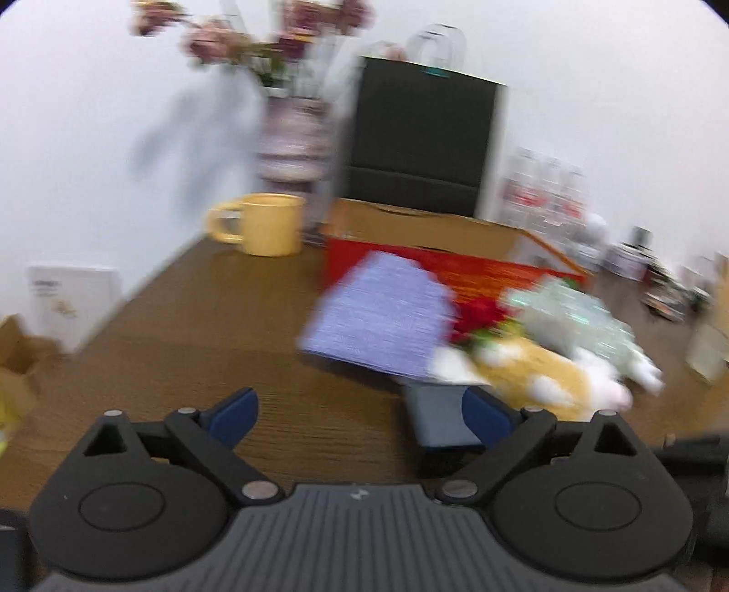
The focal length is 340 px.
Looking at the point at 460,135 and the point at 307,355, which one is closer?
the point at 307,355

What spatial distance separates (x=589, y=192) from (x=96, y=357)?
0.95 metres

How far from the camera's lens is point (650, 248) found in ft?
2.35

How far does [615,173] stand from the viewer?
24.68 inches

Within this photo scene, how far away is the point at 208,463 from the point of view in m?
0.07

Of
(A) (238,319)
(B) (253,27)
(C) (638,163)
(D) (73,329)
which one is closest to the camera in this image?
(A) (238,319)

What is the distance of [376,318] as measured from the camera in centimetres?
26.3

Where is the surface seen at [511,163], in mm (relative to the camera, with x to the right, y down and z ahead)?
(321, -310, 631)

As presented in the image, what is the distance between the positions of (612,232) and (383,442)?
34.11 inches

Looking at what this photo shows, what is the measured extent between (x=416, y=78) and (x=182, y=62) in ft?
1.61

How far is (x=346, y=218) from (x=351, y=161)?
0.364 feet

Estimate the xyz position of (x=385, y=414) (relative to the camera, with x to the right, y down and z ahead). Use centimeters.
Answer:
(1.6, 7.4, 22.9)

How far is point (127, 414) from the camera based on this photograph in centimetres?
18.7

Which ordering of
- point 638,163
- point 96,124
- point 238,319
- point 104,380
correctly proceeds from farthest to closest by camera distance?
point 638,163, point 96,124, point 238,319, point 104,380

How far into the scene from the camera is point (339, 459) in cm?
19.0

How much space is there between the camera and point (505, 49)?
50.3 cm

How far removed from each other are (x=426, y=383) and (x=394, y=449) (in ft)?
0.16

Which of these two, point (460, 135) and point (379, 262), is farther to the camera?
point (460, 135)

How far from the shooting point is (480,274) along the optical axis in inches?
14.01

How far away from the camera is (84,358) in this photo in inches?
8.78

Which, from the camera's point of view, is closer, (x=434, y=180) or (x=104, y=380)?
(x=104, y=380)

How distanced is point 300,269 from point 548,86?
0.66 metres

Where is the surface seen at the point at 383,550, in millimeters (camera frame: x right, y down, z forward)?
(3, 38, 44)
